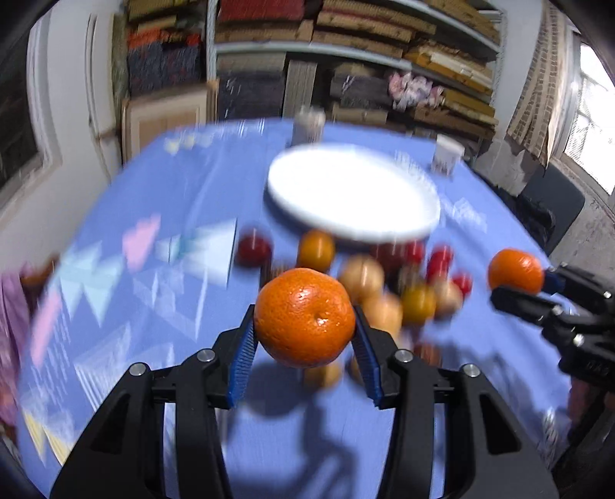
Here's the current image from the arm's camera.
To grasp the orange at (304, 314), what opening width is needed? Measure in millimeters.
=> Around 43 millimeters.
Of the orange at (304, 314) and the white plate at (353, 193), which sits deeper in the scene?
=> The white plate.
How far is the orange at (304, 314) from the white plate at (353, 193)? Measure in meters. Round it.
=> Around 0.30 meters.
